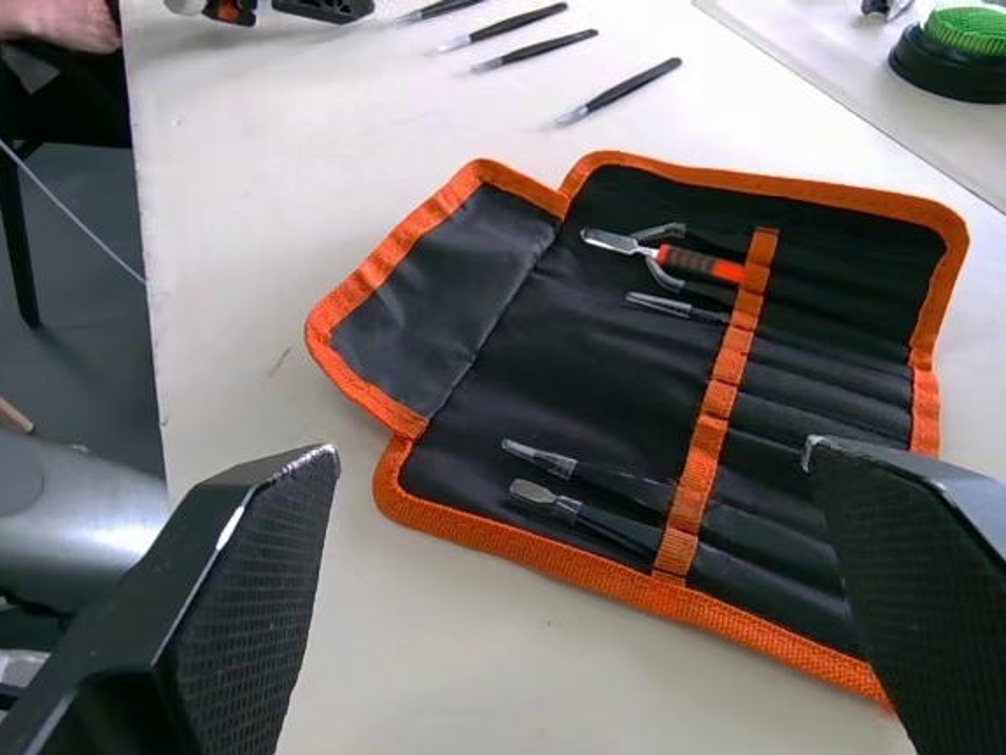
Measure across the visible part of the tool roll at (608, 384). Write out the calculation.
Physical size ≈ 19.5 cm
Edges: (308, 318), (897, 448)
Size in pixels = √((897 - 308)² + (448 - 318)²) = 603 px
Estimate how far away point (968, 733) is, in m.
0.068
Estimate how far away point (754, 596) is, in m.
0.186
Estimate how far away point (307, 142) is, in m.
0.347
